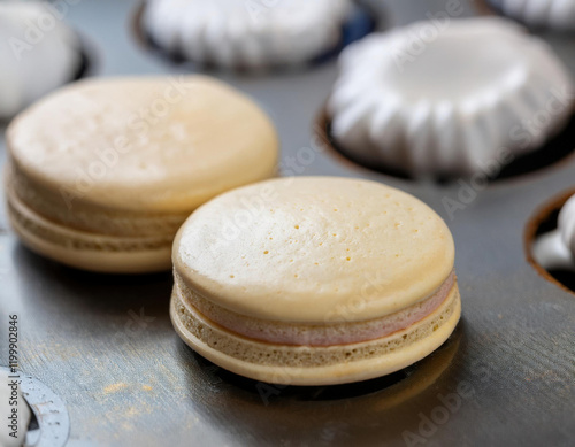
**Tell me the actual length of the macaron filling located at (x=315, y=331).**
1.7 inches

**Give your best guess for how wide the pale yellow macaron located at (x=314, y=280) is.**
1.8 inches

